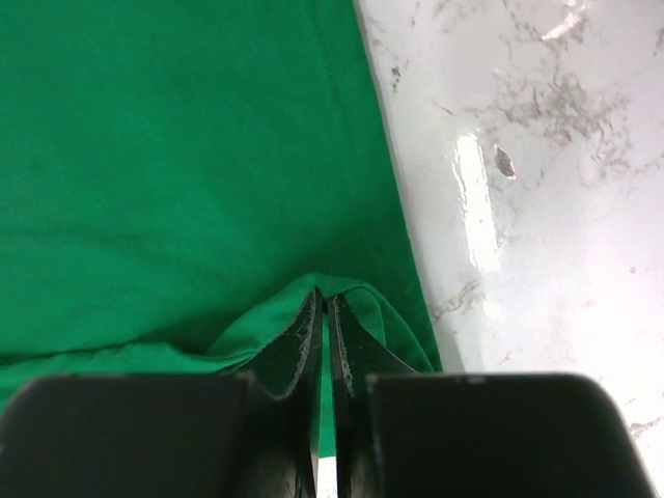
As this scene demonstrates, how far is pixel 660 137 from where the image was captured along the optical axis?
0.490 feet

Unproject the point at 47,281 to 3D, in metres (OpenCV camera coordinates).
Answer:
(-0.156, 0.017, 0.221)

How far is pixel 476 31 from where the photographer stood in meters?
0.15

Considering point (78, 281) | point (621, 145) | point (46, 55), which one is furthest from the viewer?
point (78, 281)

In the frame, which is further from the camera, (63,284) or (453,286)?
(63,284)

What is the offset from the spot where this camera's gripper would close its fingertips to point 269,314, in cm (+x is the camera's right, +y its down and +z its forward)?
(-2.8, 1.1, 4.8)

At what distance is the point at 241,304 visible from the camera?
20.6cm

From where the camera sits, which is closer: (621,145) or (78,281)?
(621,145)

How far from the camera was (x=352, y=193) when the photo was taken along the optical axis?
176mm

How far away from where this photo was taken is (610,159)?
155mm

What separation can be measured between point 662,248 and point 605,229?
2.4cm

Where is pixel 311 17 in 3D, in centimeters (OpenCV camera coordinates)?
(-0.7, -8.8, 15.2)

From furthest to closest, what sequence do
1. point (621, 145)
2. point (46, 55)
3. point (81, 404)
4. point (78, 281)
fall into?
1. point (78, 281)
2. point (46, 55)
3. point (621, 145)
4. point (81, 404)

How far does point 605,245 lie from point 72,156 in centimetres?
24.1

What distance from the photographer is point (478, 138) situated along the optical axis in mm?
161

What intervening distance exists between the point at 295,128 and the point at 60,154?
115 millimetres

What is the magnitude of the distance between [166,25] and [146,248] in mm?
102

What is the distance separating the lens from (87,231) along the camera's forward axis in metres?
0.20

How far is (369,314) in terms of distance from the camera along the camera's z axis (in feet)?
0.60

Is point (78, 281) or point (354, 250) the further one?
point (78, 281)

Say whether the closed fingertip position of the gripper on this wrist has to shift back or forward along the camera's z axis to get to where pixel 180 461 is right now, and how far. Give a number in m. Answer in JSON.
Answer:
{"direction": "back", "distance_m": 0.115}

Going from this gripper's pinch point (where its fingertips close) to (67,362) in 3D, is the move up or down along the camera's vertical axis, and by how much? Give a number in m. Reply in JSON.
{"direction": "down", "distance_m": 0.043}

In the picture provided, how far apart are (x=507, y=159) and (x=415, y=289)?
0.224ft

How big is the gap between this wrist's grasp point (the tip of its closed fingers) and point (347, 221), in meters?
0.05

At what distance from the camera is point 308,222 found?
0.18 meters

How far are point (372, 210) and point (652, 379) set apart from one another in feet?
0.50

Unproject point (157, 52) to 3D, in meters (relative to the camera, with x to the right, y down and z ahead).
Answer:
(-0.072, -0.082, 0.166)
